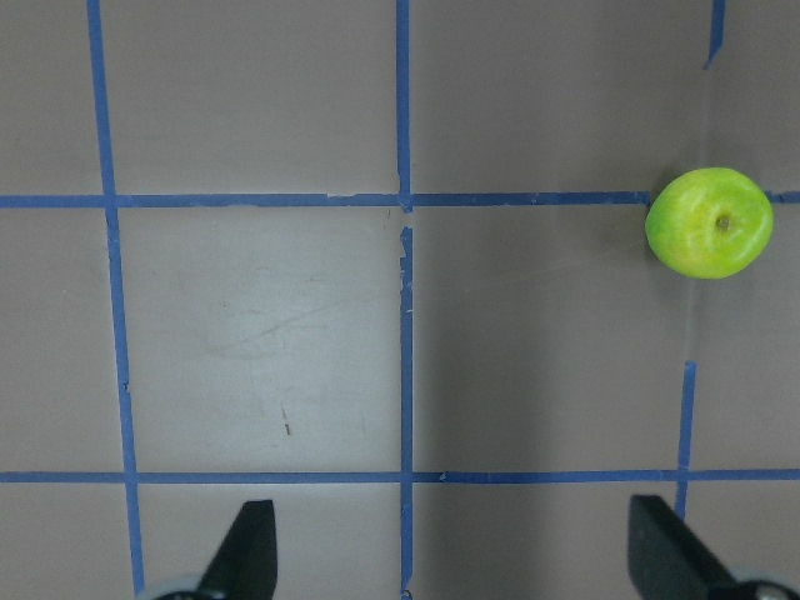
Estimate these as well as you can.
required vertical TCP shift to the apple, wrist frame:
8.5 centimetres up
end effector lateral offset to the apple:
19.8 centimetres to the right
